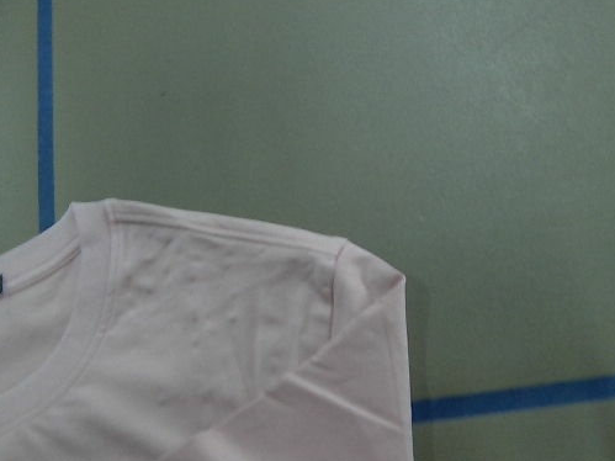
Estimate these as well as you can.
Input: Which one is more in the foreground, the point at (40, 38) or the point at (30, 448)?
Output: the point at (30, 448)
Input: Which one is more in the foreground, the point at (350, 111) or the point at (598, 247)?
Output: the point at (598, 247)
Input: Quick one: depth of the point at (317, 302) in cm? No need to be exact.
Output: 28 centimetres
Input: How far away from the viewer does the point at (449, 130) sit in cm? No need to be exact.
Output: 29 centimetres
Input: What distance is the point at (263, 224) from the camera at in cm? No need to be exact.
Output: 29 centimetres
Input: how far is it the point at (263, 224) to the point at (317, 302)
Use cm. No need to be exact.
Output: 5 centimetres
